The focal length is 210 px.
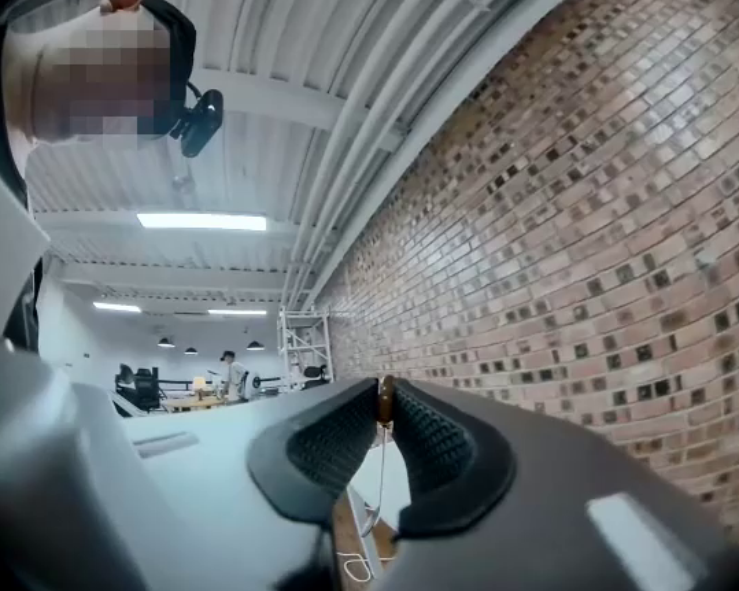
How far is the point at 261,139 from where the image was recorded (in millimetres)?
1416

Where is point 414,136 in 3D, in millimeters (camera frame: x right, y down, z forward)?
(300, -1108, 1186)

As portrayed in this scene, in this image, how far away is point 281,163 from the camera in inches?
67.33

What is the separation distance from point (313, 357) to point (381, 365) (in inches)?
82.00

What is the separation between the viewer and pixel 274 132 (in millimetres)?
1385

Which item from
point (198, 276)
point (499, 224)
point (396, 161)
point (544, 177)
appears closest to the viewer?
point (544, 177)

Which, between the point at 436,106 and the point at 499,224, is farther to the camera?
the point at 436,106

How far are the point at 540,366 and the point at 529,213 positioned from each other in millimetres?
570

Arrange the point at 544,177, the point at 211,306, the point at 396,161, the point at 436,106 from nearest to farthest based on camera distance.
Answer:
the point at 544,177 → the point at 436,106 → the point at 396,161 → the point at 211,306

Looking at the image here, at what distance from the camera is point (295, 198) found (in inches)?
85.31

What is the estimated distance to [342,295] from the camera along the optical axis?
94.87 inches

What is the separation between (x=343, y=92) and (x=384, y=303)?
1.678 meters

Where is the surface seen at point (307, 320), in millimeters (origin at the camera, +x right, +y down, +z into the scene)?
(-922, 372, 3058)

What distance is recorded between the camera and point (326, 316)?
2953 mm

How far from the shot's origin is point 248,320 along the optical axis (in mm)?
4343

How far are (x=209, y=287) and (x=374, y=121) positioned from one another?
3.761m

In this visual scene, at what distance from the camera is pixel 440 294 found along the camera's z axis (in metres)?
1.048

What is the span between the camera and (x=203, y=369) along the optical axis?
370.2cm

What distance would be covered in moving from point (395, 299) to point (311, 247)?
147.4 cm

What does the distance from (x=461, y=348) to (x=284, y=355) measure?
7.527 feet

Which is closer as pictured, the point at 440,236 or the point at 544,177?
the point at 544,177

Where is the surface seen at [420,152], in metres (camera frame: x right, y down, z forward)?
(0.323, -0.940, 1.158)
